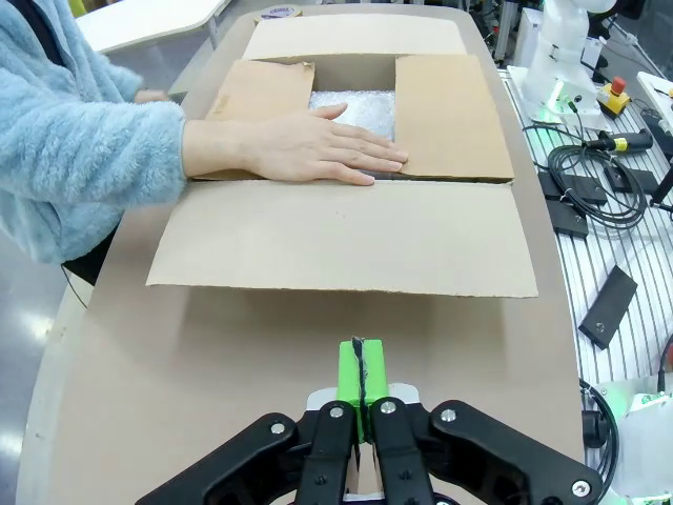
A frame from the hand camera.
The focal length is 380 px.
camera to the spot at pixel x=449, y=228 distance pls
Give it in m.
approximately 0.324 meters

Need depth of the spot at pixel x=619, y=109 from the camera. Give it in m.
approximately 0.734 meters

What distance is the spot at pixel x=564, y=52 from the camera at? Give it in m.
approximately 0.631 meters

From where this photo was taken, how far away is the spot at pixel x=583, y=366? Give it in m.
approximately 0.473 meters

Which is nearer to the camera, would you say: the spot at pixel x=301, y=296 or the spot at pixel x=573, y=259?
the spot at pixel x=301, y=296

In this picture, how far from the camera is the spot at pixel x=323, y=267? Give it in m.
approximately 0.312 meters

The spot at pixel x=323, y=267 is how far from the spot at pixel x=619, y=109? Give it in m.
approximately 0.942 meters

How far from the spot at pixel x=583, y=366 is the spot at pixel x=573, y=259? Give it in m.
approximately 0.193 meters

